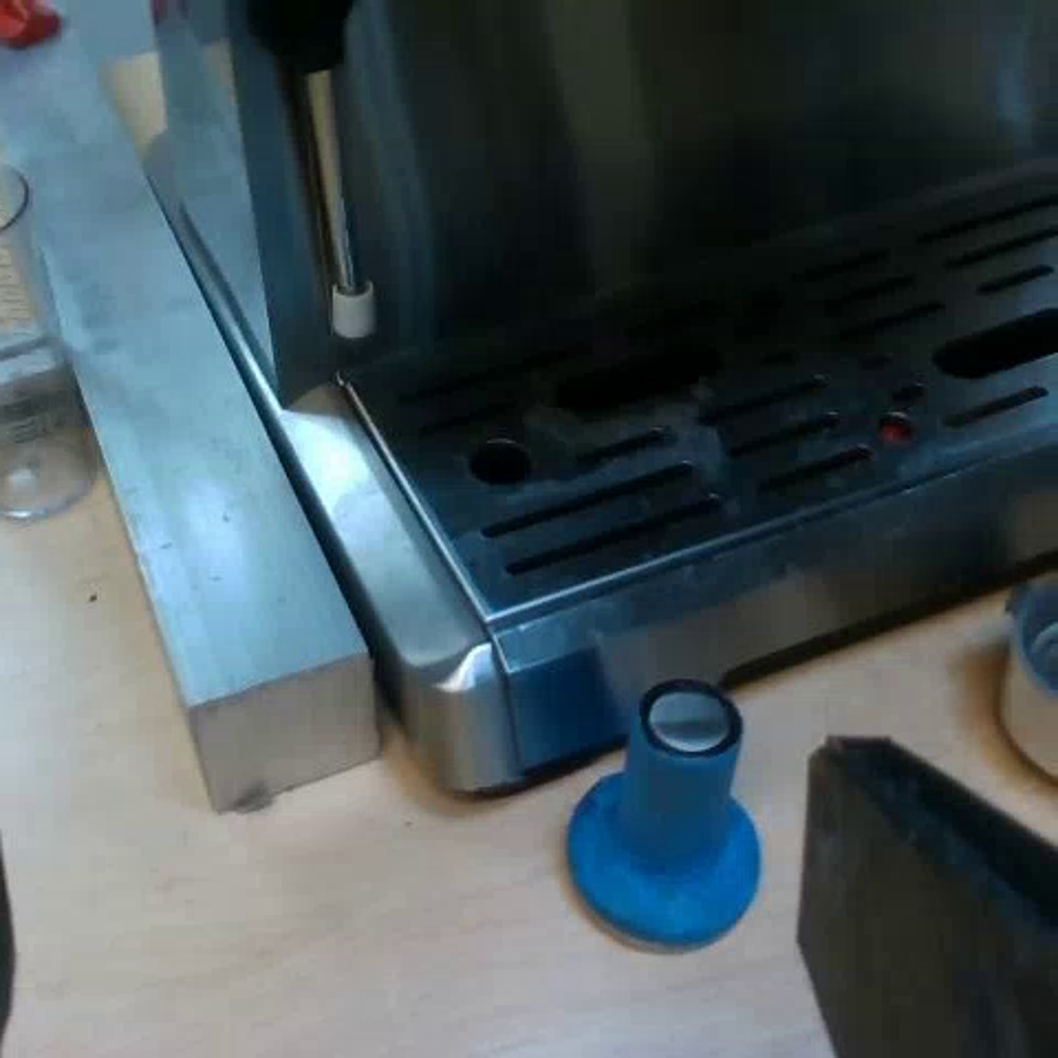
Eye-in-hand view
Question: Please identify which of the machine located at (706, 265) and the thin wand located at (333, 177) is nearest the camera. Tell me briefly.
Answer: Should be the thin wand.

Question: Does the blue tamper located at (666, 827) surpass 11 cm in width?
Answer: no

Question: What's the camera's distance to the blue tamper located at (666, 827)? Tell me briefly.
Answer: 32.8 cm.

